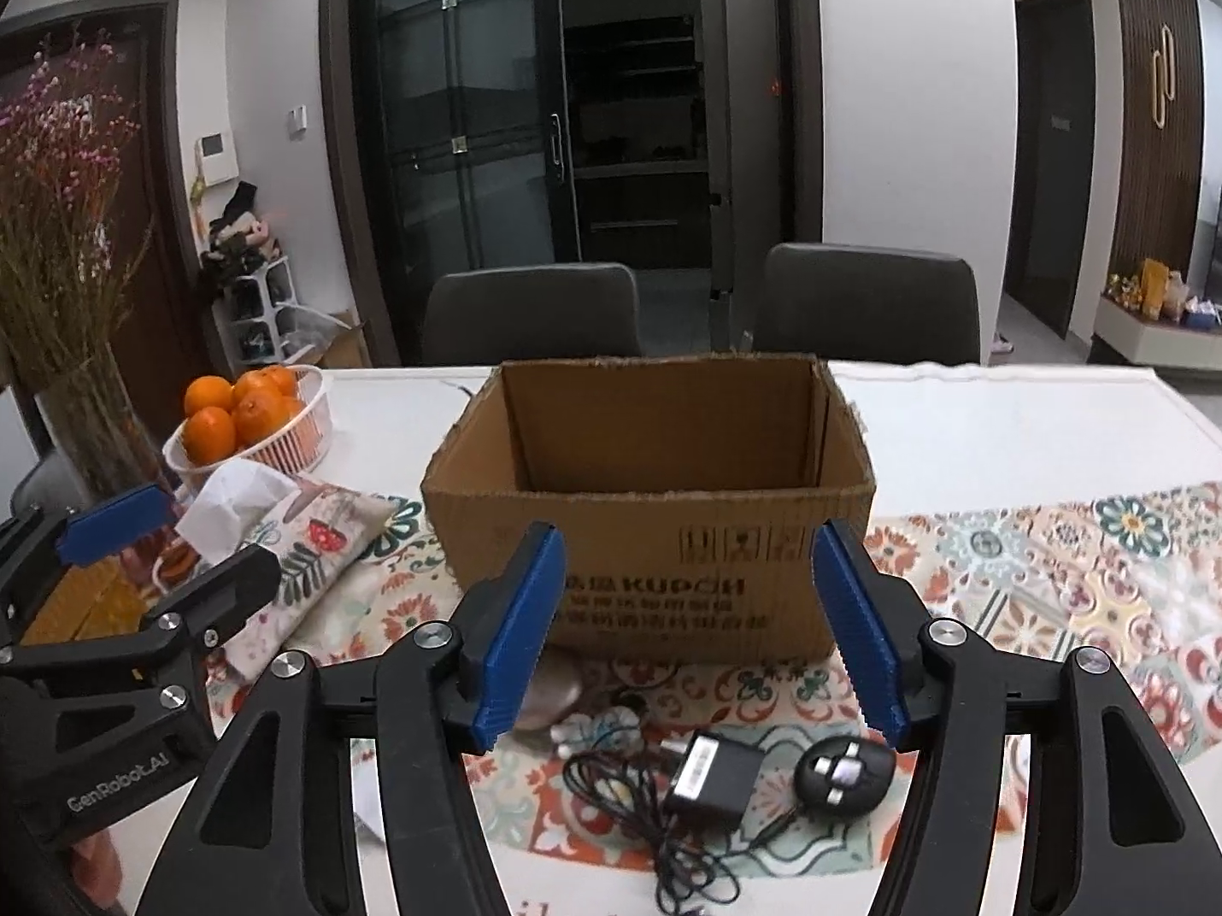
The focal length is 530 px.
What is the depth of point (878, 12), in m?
1.056
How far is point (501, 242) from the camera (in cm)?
159.4
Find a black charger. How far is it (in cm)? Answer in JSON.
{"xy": [713, 769], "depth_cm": 22.2}
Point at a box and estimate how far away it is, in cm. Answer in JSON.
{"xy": [649, 517], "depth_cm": 24.0}
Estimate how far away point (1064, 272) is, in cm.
247.9
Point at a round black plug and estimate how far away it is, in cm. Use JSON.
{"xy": [843, 769], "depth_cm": 21.7}
